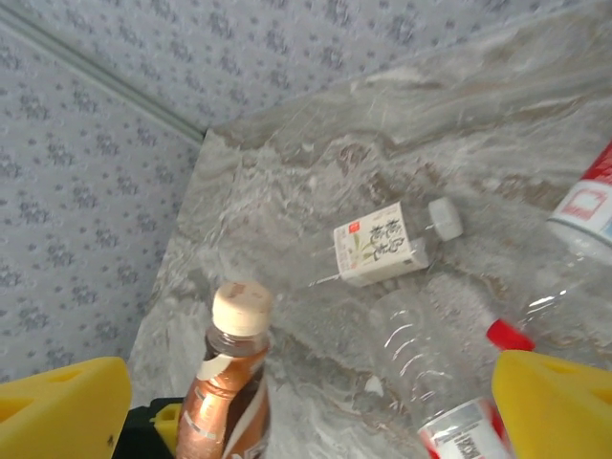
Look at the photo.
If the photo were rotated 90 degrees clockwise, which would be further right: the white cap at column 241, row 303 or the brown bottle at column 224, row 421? The white cap
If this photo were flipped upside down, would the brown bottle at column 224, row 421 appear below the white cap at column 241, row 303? No
